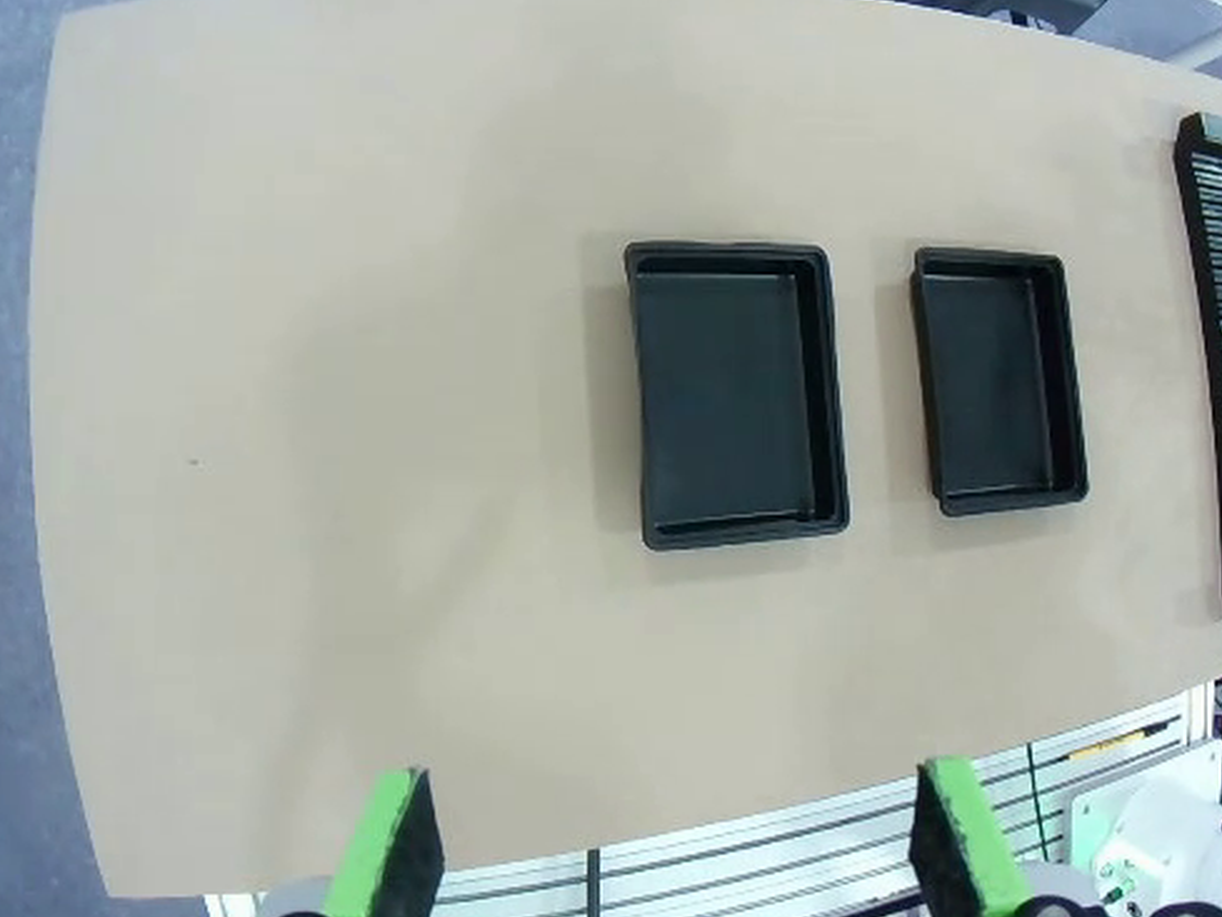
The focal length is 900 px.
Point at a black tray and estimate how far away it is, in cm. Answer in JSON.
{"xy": [743, 463], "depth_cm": 59.1}
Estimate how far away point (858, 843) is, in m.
0.775
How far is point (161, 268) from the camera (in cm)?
47.9
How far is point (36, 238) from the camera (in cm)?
45.2
